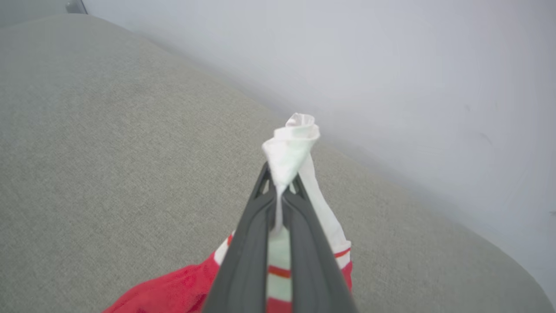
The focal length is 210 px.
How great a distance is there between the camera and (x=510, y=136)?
311mm

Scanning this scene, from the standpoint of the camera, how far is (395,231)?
10.70 inches

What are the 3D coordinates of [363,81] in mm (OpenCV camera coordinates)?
(157, -133, 385)

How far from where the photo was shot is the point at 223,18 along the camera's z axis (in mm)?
459

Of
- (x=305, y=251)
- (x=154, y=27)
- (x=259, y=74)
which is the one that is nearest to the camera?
(x=305, y=251)

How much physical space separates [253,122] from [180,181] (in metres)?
0.147

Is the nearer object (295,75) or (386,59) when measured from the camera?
(386,59)

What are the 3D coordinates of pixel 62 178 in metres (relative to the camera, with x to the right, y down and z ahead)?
(-0.241, 0.026, 0.230)

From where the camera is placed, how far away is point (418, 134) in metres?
0.388

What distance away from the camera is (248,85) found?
0.541 meters

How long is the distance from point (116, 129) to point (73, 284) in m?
0.185

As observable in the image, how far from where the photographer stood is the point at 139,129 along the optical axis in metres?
0.290

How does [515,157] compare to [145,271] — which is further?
[515,157]

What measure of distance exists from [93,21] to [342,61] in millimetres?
549

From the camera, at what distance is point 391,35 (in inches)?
12.62

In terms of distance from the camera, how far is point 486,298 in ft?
0.796

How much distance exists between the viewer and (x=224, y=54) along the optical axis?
520mm

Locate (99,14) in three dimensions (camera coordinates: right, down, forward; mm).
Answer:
(-628, -496, 718)

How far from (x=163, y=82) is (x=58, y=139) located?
171mm

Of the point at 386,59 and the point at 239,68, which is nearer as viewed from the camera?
the point at 386,59

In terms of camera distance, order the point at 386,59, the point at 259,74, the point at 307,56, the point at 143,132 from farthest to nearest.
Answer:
1. the point at 259,74
2. the point at 307,56
3. the point at 386,59
4. the point at 143,132

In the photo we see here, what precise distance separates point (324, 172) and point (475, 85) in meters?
0.256

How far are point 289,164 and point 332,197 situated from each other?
0.216 metres
